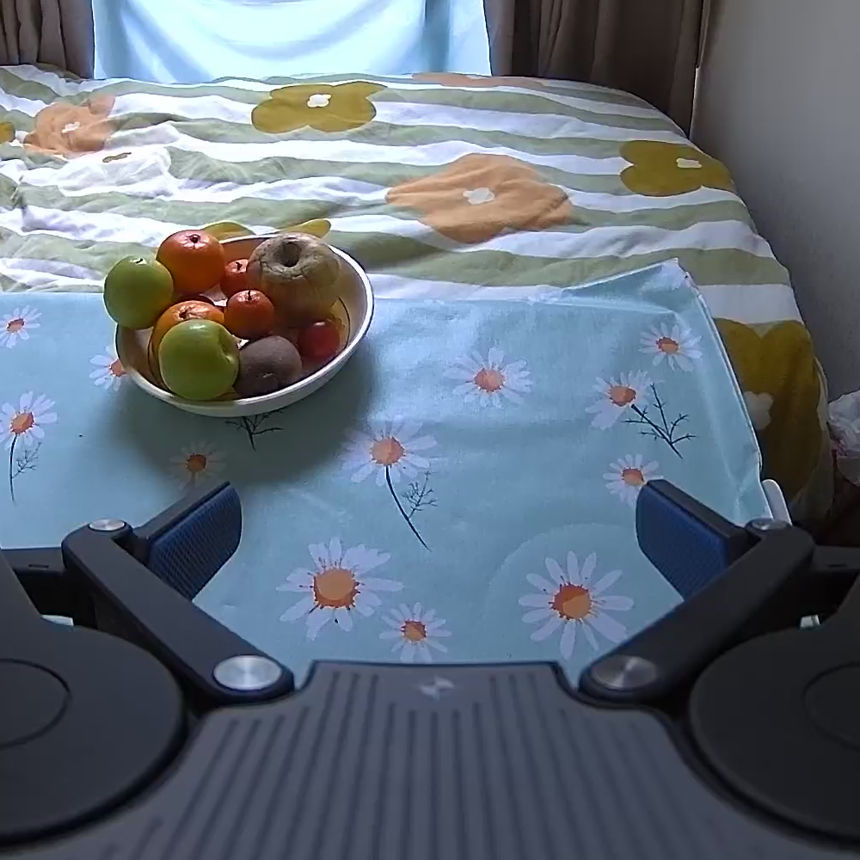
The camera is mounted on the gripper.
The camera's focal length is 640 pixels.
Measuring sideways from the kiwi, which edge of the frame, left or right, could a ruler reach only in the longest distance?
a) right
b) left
a
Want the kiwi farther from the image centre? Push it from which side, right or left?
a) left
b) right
b
